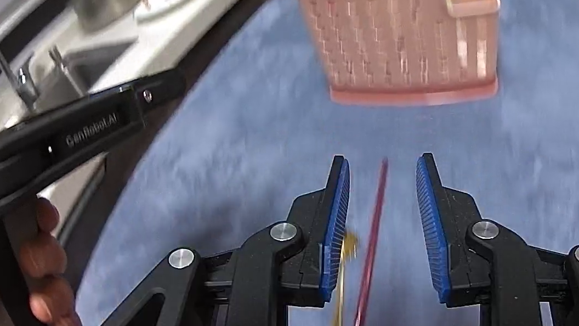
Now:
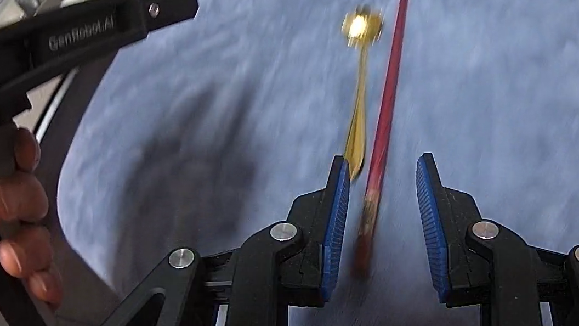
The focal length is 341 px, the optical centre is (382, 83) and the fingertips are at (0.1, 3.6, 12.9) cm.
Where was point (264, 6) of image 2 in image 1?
[254, 197]
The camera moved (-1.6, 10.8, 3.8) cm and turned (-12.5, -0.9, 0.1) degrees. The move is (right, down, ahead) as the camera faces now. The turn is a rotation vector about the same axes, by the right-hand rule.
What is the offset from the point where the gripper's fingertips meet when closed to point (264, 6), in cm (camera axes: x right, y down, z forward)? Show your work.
In image 1: (254, 197)
Lens distortion: too large to triangulate
Estimated depth ~ 28.1 cm
Right of the camera ~ -10.4 cm
Down from the camera ~ -6.7 cm
Offset = (right, down, depth) - fingertips = (-10.4, -6.7, 28.1) - (0.1, 3.6, 12.9) = (-10.5, -10.3, 15.2) cm
Between the fingers? no
